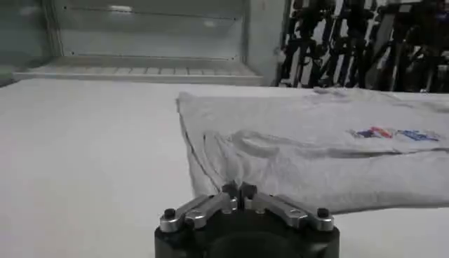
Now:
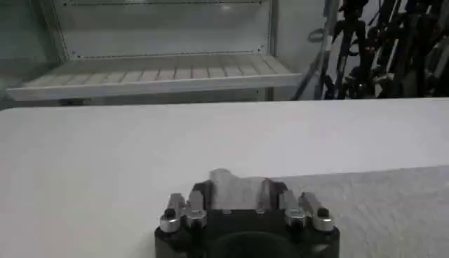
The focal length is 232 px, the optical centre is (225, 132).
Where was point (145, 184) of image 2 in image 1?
[143, 114]
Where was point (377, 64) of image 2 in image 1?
[326, 75]
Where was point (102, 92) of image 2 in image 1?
hidden
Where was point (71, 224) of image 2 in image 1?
[102, 126]
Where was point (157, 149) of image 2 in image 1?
[150, 102]
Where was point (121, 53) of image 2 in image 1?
[113, 53]
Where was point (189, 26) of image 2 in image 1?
[174, 34]
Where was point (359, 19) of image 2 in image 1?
[311, 38]
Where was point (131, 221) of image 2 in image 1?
[137, 126]
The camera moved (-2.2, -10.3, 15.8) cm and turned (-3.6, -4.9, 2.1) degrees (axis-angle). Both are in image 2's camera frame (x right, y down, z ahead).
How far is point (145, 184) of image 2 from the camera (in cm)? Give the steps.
Match in image 1: (143, 114)
Lens distortion: small
Without the rotation = (143, 114) rotated by (3.6, 4.9, -2.1) degrees = (163, 103)
Disparity in y = 103 - 184 = -81 px
Pixels from centre = 103 - 132 = -29 px
Depth = (focal length * move down - pixels from centre * move ahead) / disparity = (232 * (-10.3) - (-29) * 15.8) / (-81) = (-2389.6 - (-458.2)) / (-81) = -1931.4 / (-81) = 23.8 cm
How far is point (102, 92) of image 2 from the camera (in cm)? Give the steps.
Match in image 1: hidden, so can't triangulate
Depth ≈ 72.8 cm
